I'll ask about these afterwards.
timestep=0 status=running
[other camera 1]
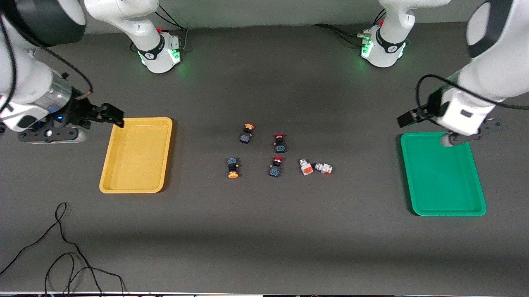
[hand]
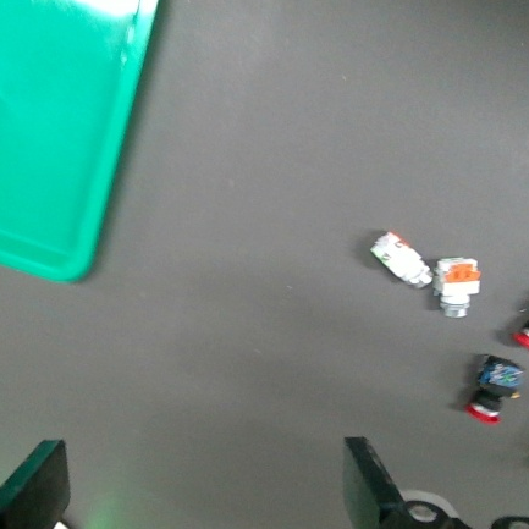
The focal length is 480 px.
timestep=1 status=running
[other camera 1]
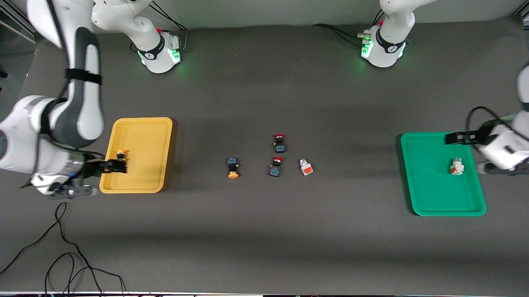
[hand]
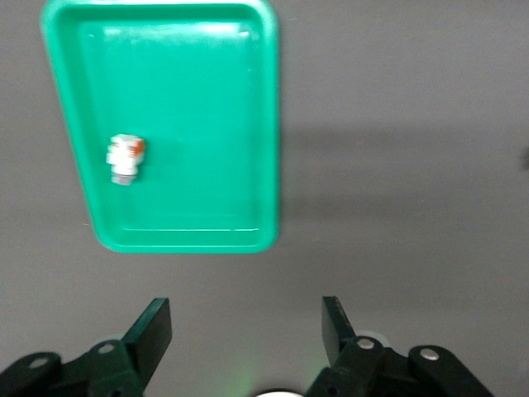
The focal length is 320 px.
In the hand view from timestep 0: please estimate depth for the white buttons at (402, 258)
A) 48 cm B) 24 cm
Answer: A
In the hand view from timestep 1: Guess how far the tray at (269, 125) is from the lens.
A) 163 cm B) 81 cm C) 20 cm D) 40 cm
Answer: D
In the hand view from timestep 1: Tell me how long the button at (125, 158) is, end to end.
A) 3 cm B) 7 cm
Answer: B
